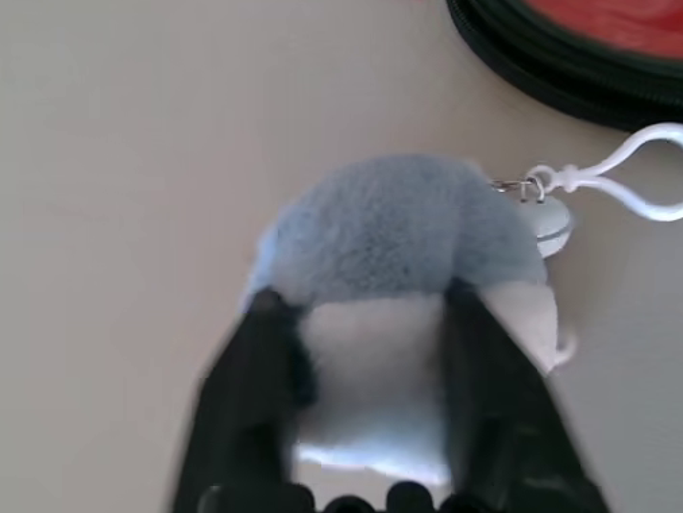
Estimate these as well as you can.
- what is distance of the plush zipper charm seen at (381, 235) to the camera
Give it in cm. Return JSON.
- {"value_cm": 11.5}
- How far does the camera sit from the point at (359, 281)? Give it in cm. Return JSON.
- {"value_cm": 11.1}
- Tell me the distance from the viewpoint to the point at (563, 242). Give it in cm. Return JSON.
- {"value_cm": 16.2}
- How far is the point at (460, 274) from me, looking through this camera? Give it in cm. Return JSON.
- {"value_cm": 11.5}
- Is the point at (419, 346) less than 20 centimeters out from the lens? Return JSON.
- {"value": true}
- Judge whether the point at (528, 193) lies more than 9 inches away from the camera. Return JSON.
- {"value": false}
